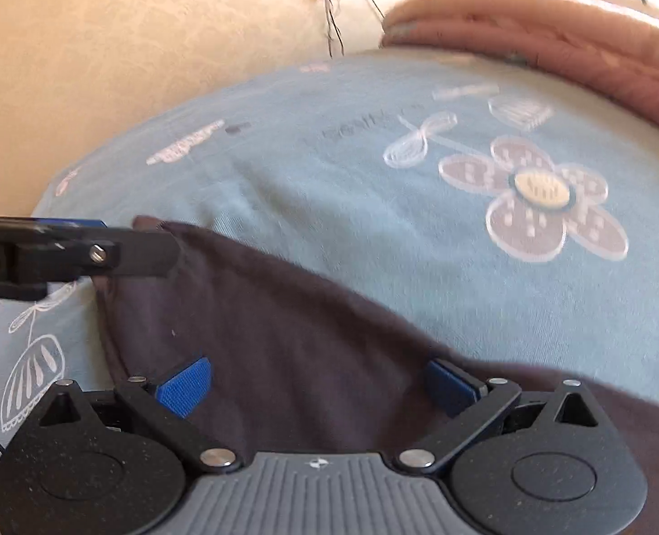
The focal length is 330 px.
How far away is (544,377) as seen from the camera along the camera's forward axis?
0.459ft

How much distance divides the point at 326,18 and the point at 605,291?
4.986 feet

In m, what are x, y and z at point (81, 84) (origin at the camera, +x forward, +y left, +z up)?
(0.878, 0.926, 0.714)

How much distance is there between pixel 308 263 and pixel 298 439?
12.7cm

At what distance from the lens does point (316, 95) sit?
57.8 centimetres

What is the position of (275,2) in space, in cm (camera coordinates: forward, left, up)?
(105.6, 20.9, 109.4)

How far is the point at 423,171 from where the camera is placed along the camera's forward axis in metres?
0.312

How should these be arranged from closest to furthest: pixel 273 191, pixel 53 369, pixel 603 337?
1. pixel 603 337
2. pixel 53 369
3. pixel 273 191

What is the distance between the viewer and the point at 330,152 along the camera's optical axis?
37.6 centimetres

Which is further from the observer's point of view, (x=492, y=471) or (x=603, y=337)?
(x=603, y=337)

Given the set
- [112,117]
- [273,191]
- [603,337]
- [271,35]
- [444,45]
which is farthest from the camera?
[271,35]

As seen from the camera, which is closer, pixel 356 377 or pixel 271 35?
pixel 356 377

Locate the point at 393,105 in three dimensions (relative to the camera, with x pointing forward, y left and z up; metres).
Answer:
(0.468, -0.098, 0.248)

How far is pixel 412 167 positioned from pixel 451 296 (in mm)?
169

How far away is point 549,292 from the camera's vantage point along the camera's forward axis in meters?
0.188

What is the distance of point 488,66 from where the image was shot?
25.18 inches

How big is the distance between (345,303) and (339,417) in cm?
6.8

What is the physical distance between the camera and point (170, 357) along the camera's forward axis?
0.615 ft

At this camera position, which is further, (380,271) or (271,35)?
(271,35)

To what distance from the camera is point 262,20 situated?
1.082 meters

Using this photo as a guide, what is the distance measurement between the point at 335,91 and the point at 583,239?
51.4cm

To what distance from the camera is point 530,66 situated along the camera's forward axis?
0.560m

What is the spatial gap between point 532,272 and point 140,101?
1.369 meters
